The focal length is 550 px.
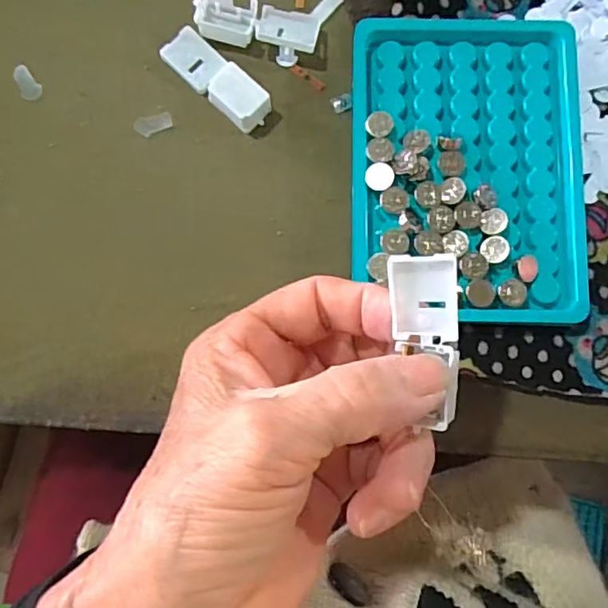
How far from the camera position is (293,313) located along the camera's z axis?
7.21 inches

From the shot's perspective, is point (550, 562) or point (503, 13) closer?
point (503, 13)

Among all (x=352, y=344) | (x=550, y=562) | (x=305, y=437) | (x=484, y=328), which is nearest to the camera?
(x=305, y=437)

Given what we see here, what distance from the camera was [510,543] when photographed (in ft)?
1.033

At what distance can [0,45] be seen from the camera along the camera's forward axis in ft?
0.849

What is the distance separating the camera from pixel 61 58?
25.8 cm

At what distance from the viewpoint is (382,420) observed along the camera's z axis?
150 millimetres

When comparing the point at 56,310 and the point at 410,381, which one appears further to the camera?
the point at 56,310

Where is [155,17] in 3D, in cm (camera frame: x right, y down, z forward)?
(-7.0, -13.5, 26.1)

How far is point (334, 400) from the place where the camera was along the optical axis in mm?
147

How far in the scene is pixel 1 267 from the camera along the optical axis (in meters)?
0.244

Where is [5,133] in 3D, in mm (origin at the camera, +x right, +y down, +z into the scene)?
(-136, -78, 252)

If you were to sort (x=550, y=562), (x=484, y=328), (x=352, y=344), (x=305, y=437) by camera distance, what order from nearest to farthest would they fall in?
1. (x=305, y=437)
2. (x=352, y=344)
3. (x=484, y=328)
4. (x=550, y=562)

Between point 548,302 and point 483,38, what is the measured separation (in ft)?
0.389

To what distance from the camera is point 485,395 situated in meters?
0.239

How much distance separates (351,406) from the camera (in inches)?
5.77

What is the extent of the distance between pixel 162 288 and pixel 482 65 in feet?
0.561

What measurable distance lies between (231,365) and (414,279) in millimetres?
61

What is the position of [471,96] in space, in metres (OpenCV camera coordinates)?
(0.073, -0.090, 0.241)

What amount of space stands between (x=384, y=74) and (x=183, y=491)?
0.189 metres

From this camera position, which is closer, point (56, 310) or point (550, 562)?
point (56, 310)

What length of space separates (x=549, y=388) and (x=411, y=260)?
113mm
